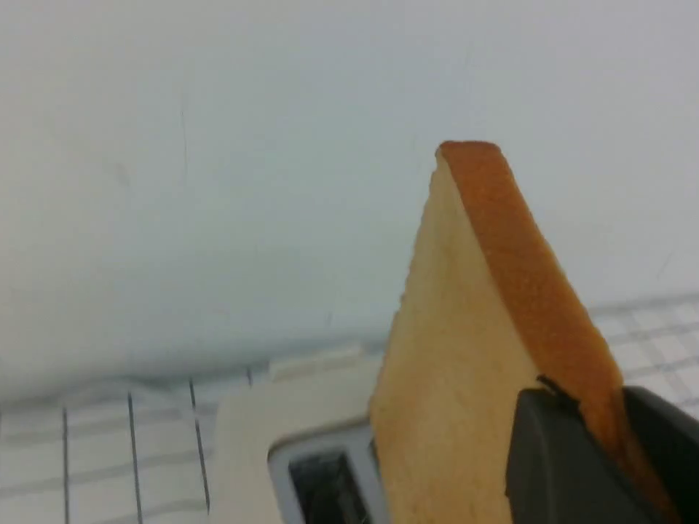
### How far do you reckon the point at (215, 395) is from the point at (277, 293) (inches)? Digits only.
3.5

### Camera distance of the point at (253, 103) (inches)? Digits only.
14.4

### Now determine: the point at (215, 395) or the point at (312, 153), which is farther from the camera?
point at (215, 395)

### I'm wondering how far the point at (579, 38) is from the point at (164, 388). Give it in inches. Digits only.
14.1

### how far away is the point at (579, 38) from the camera in this shot
Give it in inches. Digits only.
15.4

### What's the distance to the point at (553, 31) from the camera position (inches)? Digits only.
15.1

### Would the point at (164, 388) be more than 14 inches from the camera in this shot?
Yes.

### camera to the point at (277, 293) distance pls
Give it in inches. Digits only.
18.7

